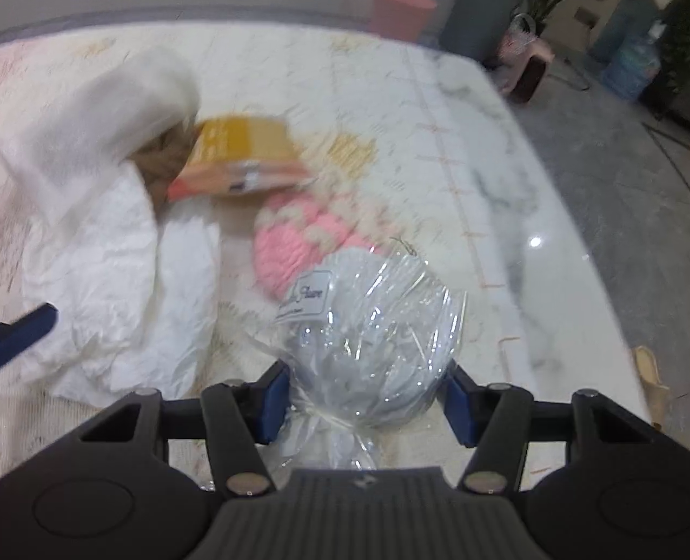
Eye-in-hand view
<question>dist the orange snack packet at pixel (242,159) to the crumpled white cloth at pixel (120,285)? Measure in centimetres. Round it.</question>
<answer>10 cm</answer>
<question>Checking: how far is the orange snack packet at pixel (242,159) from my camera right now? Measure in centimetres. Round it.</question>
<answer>22 cm</answer>
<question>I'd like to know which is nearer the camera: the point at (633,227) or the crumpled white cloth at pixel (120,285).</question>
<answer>the crumpled white cloth at pixel (120,285)</answer>
